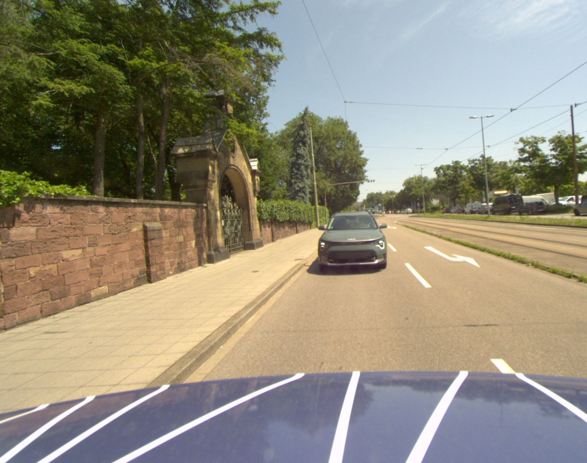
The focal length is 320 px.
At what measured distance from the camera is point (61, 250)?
624cm

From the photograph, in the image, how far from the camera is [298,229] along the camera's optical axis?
983 inches

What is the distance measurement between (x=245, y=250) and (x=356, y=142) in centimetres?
3953

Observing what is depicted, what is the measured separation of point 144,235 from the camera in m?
8.05

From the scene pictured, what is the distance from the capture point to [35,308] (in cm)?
580

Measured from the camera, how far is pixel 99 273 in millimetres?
6961

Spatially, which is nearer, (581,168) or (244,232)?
(244,232)

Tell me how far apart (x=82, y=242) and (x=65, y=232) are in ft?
1.18

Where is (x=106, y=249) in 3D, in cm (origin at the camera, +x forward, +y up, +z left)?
(712, -33, 352)

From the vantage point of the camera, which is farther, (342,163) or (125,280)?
(342,163)

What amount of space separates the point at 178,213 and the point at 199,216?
3.61 feet

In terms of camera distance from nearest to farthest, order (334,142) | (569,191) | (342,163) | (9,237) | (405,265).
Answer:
1. (9,237)
2. (405,265)
3. (334,142)
4. (342,163)
5. (569,191)

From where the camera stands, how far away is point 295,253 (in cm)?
1348

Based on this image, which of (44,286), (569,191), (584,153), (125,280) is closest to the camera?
(44,286)

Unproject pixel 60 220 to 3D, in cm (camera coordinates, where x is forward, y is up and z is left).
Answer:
(624, 22, 377)

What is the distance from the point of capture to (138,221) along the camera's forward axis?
26.4 feet

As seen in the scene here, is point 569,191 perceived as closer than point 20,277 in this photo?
No

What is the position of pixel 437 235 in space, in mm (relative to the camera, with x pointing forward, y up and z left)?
(17896, -287, -8747)

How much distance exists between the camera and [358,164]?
155 feet

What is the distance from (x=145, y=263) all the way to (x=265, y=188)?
30.7ft

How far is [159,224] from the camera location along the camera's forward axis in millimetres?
8750

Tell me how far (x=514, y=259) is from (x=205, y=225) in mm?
9713

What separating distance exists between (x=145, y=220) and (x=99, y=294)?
6.44 ft
